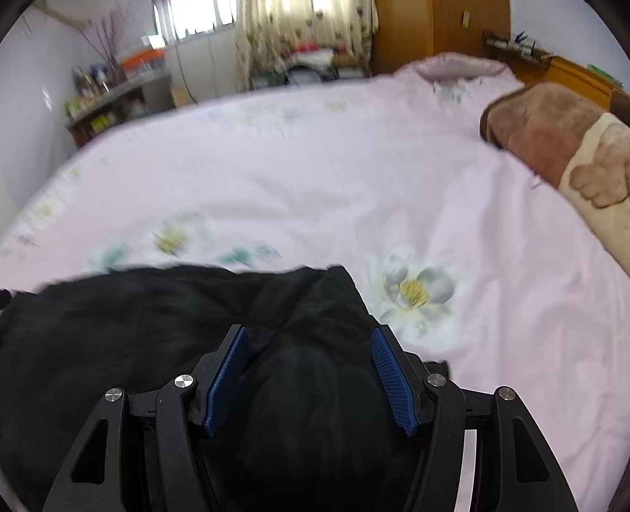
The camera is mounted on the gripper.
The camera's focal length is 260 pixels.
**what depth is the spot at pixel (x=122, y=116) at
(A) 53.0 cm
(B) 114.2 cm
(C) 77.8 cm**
B

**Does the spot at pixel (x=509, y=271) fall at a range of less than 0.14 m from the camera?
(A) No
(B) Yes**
A

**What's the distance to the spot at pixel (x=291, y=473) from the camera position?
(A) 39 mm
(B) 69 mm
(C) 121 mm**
B

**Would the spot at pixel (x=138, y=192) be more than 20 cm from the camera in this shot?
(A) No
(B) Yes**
B

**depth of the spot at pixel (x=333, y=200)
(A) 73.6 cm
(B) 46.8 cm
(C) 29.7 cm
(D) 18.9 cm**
C

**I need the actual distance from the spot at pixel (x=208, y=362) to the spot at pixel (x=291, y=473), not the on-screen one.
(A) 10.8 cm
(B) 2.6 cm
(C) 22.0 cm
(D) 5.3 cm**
D

